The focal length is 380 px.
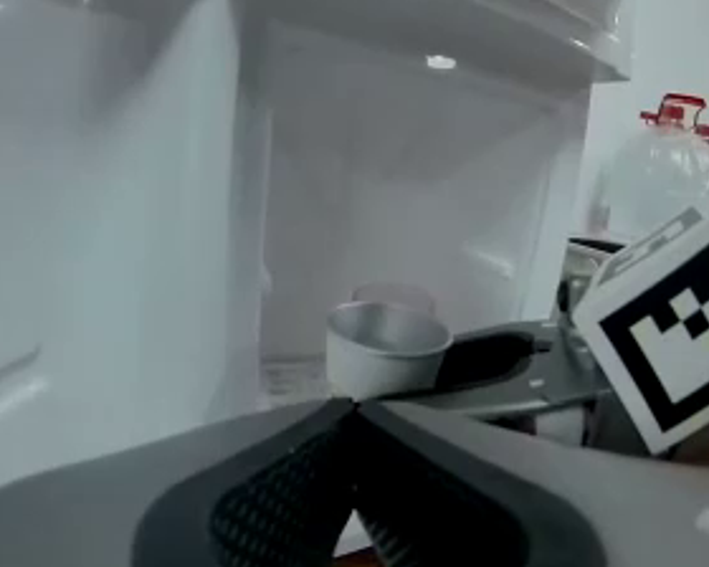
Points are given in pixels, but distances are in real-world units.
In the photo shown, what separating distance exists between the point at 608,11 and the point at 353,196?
0.286m

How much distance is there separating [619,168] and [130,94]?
103.4 centimetres

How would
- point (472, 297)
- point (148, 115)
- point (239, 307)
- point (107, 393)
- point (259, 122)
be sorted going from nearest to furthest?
point (148, 115), point (107, 393), point (259, 122), point (239, 307), point (472, 297)

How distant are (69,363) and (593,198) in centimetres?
105.4

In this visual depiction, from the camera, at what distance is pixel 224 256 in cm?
18.9

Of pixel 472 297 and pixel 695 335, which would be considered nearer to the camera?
pixel 695 335

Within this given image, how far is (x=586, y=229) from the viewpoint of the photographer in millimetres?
878

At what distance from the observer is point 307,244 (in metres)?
0.395

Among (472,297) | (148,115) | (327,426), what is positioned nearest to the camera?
(327,426)

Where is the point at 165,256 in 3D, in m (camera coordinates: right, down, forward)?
(-0.085, -0.010, 0.161)

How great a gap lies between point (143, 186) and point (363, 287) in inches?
11.88

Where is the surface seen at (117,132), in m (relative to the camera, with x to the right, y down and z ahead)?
(-0.097, -0.058, 0.131)

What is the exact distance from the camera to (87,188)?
13.1 centimetres

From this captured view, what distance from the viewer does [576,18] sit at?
0.613 ft

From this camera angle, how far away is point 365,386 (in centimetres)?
19.4

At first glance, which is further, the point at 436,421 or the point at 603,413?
the point at 603,413

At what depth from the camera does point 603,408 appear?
0.133 meters

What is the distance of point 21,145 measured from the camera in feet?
0.329

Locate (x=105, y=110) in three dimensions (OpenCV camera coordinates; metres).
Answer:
(-0.100, -0.066, 0.125)

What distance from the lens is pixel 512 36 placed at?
0.636ft

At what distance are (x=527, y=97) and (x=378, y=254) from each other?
0.753ft

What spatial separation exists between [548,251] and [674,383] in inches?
8.46
